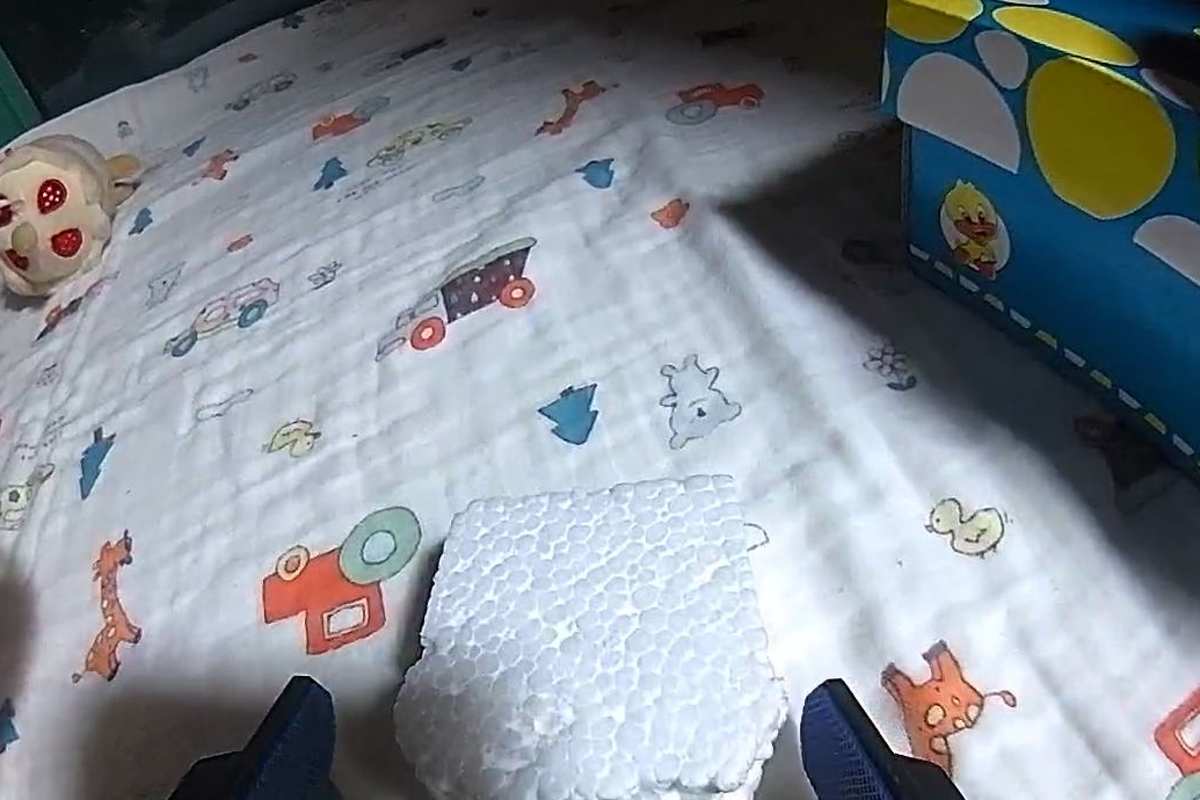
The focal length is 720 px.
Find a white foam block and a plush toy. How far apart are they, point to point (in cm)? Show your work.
White foam block: pixel (609, 609), depth: about 11.9 cm
Plush toy: pixel (41, 212), depth: about 27.2 cm
Offset in the image plane: about 32.4 cm
Depth offset = 27.2 - 11.9 = 15.3 cm
Total distance = sqrt(offset in the image plane^2 + depth offset^2) = sqrt(32.4^2 + 15.3^2) = 35.8 cm
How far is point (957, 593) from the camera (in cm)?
12.9
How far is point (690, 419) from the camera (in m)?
0.170
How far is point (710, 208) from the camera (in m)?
0.215
